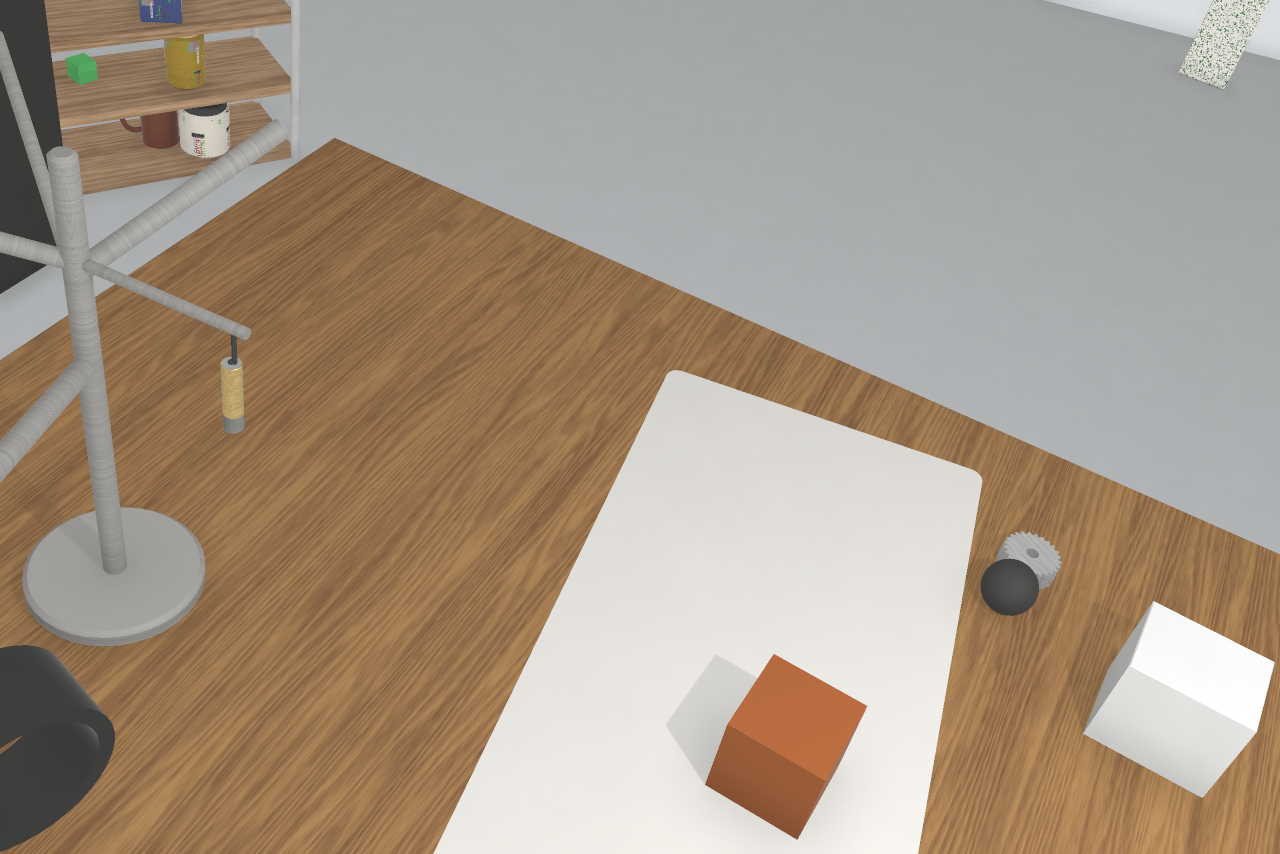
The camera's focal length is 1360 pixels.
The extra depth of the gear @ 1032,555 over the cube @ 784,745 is 0.226 metres.
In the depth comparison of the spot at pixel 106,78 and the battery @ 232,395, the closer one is the battery @ 232,395.
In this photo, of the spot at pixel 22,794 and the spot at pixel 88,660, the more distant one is the spot at pixel 88,660.
